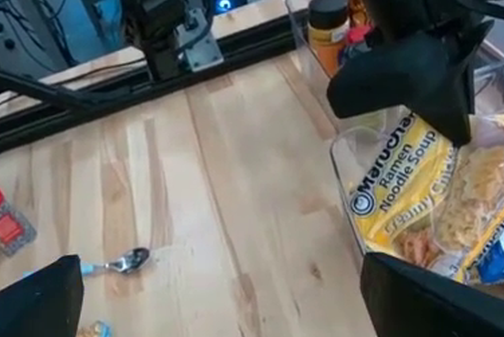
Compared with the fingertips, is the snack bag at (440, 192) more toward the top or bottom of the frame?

Top.

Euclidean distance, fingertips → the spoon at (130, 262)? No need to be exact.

Approximately 38 cm.

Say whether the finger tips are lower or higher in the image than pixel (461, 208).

Lower.

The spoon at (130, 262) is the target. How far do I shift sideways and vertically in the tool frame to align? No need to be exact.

8 cm to the left; 17 cm down.

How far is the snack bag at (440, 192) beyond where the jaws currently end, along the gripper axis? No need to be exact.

Approximately 21 cm.

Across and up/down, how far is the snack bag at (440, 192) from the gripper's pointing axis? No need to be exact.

17 cm to the right; 5 cm down.

